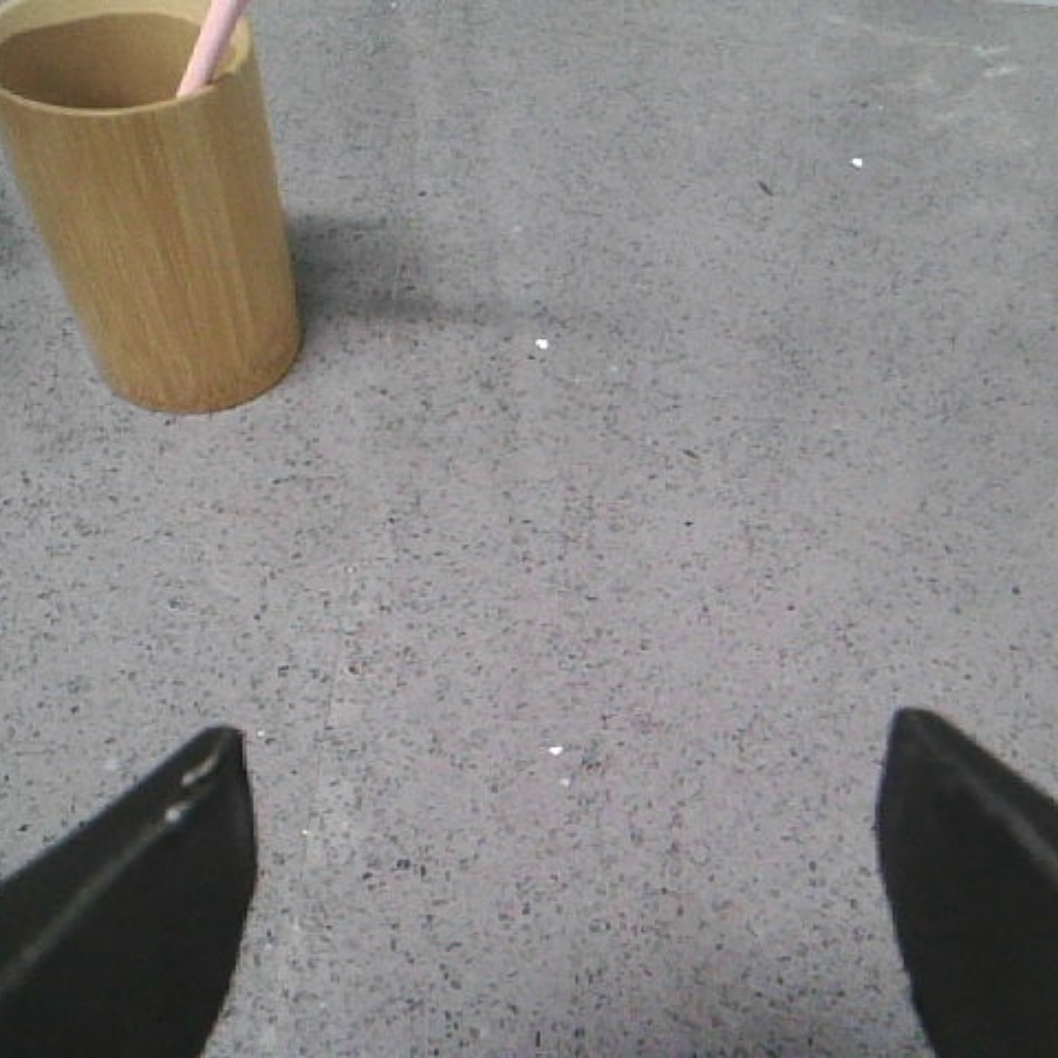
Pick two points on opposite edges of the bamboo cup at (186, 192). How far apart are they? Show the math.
Actual size ≈ 7.5 cm
Endpoints: (36, 219), (275, 177)
Apparent size = √((275 - 36)² + (219 - 177)²) = 243 px
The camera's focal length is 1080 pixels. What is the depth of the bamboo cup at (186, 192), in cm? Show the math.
Distance from the camera = focal length · actual size / apparent size = 1080 · 7.5 / 243 = 33.3 cm
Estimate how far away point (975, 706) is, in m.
0.361
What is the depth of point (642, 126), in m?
0.551
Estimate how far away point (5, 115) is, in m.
0.316
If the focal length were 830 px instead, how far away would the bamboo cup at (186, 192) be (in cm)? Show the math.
Distance from the camera = focal length · actual size / apparent size = 830 · 7.5 / 243 = 25.6 cm
